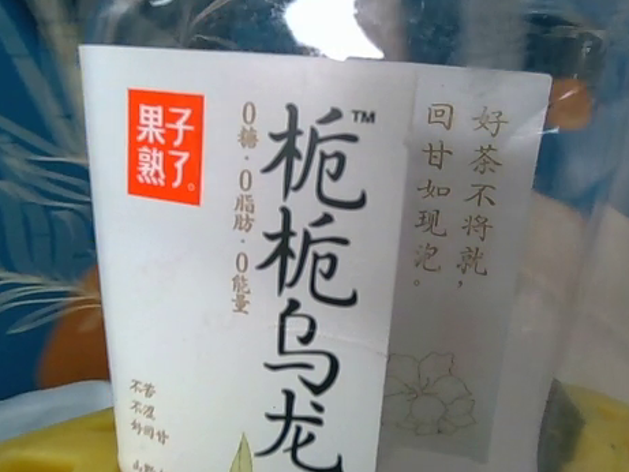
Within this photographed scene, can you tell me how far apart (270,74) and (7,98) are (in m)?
0.268

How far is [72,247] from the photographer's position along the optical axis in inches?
12.79

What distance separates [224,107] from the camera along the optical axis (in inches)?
2.07

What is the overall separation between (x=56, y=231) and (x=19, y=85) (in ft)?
0.275

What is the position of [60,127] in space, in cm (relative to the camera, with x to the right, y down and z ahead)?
(-13.5, -5.8, 29.2)

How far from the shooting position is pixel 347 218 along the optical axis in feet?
0.170

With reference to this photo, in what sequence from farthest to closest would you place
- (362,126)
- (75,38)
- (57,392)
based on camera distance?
1. (57,392)
2. (75,38)
3. (362,126)

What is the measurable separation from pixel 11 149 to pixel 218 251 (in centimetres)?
27.1

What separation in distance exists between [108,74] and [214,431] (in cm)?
3.9

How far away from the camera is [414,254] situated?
0.054 meters

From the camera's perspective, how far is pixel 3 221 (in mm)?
290

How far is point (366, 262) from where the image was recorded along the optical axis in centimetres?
5.2

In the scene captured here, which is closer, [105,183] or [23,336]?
[105,183]

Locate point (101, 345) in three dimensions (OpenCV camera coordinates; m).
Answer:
(-0.141, 0.073, 0.366)

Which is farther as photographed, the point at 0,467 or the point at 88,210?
the point at 88,210

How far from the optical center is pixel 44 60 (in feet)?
0.897

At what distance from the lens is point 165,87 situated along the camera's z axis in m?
0.054

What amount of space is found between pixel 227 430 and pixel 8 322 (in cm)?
30.5

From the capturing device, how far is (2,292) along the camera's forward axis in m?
0.305

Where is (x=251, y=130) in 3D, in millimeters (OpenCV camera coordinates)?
(-6, -10, 52)

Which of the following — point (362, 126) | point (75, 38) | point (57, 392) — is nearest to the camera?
point (362, 126)

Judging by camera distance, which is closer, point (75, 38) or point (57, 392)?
point (75, 38)
